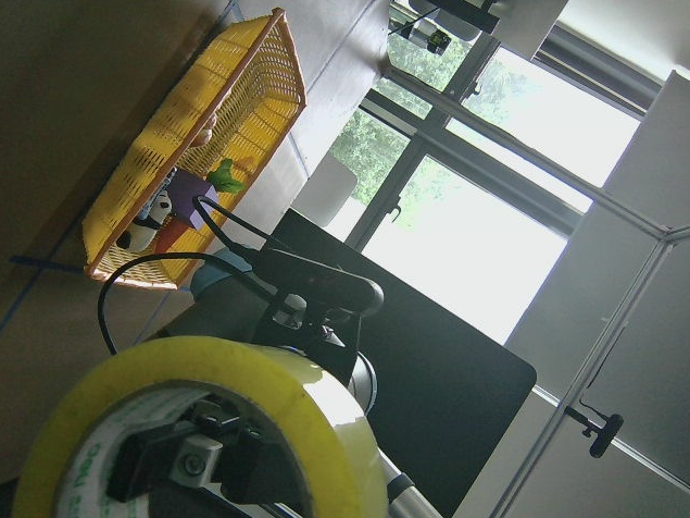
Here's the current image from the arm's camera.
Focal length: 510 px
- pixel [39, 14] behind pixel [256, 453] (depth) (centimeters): 23.1
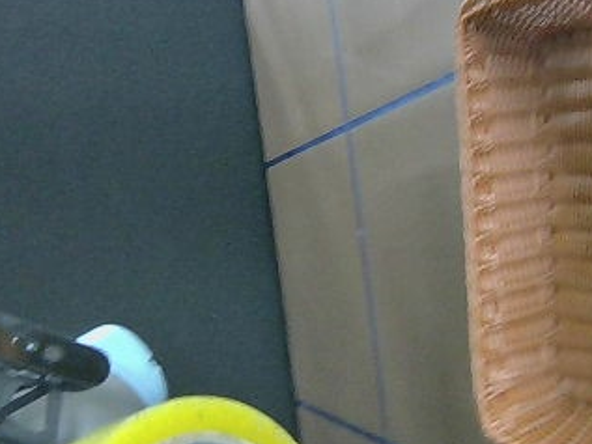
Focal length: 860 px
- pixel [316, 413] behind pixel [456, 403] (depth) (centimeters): 49.1
